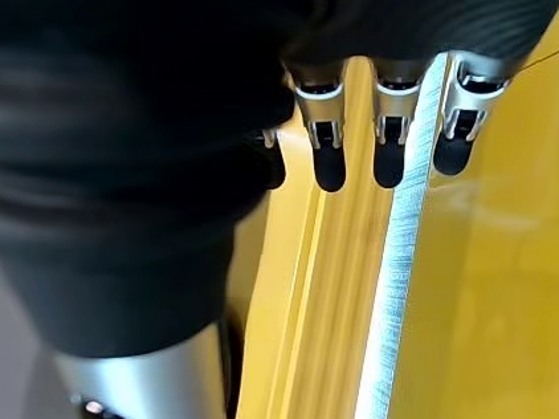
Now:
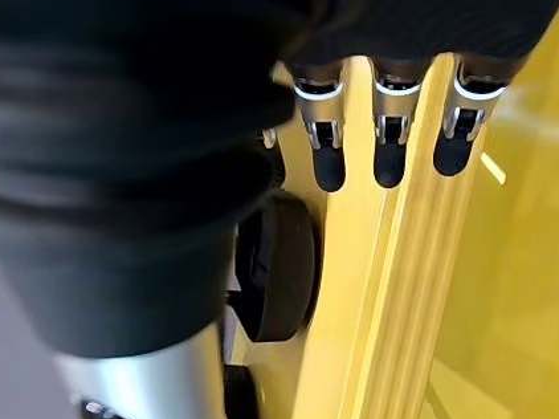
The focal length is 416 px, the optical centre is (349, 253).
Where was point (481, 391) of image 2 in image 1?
out of view
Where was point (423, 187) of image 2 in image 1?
[326, 303]
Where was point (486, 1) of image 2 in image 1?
on the gripper
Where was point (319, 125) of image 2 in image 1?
on the gripper
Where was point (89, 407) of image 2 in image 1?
on the gripper
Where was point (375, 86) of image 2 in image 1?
on the gripper
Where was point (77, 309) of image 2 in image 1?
on the gripper
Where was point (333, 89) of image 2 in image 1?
on the gripper
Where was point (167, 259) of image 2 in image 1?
on the gripper
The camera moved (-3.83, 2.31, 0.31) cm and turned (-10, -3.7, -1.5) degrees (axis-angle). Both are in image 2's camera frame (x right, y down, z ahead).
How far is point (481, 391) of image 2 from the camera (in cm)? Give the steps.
In image 1: out of view, so can't triangulate
Estimated depth ≈ 65.7 cm
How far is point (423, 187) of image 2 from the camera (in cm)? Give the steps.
In image 1: (326, 303)
Lens distortion: small
With the camera's turn undone = (326, 303) rotated by (10, 3.7, 1.5) degrees = (353, 230)
Shift in x = 353 − 423 = -70 px
Pixels from centre = 353 − 349 = 4 px
Depth = (focal length × move right − pixels from centre × move ahead) / shift = (416 × (-3.83) − 4 × 0.31) / (-70) = (-1593.28 − 1.24) / (-70) = -1594.52 / (-70) = 22.8 cm
